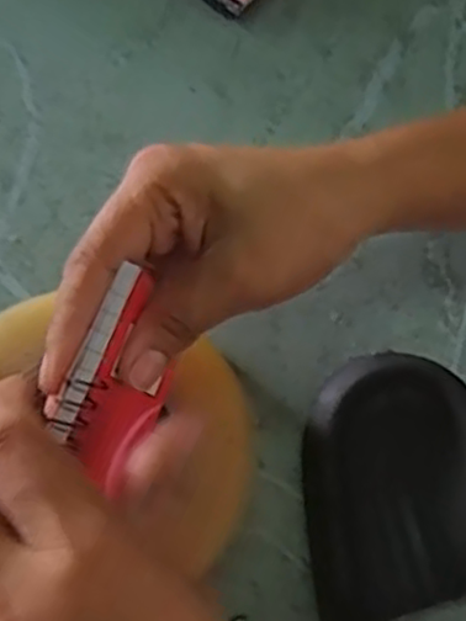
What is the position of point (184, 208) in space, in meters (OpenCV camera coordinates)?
(-0.015, -0.032, 0.259)

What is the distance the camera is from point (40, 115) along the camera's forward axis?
16.16 inches

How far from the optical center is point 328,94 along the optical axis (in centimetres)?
39.3

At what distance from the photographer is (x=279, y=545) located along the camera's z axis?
353 millimetres

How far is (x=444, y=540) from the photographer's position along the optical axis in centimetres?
32.6

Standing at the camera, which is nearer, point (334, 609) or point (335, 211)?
point (335, 211)

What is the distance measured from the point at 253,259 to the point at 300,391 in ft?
0.40

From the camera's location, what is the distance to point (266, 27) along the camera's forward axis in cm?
40.6

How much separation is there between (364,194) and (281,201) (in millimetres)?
34

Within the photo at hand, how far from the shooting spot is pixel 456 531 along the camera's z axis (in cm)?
32.5

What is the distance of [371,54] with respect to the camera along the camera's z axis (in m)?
0.40

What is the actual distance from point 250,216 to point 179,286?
0.111ft

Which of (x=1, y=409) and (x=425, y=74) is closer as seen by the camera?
(x=1, y=409)

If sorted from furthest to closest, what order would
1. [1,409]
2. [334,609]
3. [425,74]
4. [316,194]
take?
1. [425,74]
2. [334,609]
3. [316,194]
4. [1,409]

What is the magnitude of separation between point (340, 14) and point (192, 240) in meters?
0.20

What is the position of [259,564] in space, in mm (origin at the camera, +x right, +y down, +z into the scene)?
(12, 111, 352)

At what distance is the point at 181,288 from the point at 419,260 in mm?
148

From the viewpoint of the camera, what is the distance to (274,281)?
0.26 metres

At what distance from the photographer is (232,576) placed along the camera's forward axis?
352 millimetres

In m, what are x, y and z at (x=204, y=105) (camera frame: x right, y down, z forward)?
(-0.013, -0.101, 0.402)

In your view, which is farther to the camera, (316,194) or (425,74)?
(425,74)

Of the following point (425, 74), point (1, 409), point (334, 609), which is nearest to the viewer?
point (1, 409)

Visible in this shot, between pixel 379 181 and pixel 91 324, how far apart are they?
0.352 feet
